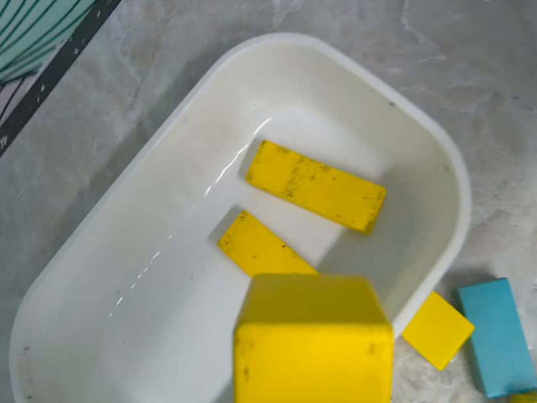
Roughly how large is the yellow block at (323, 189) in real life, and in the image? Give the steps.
Physical size ≈ 8.9 cm
Edges: (252, 161), (378, 212)
Size in the image = sqrt((378 - 252)^2 + (212 - 161)^2) = 136 px
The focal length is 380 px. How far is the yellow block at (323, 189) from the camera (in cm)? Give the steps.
Distance = focal length * physical size / size in the image = 380 * 8.9 / 136 = 24.9 cm
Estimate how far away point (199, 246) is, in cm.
26.0
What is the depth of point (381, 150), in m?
0.24
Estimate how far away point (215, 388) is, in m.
0.24
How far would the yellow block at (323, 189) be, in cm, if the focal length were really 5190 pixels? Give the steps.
Distance = focal length * physical size / size in the image = 5190 * 8.9 / 136 = 339.6 cm
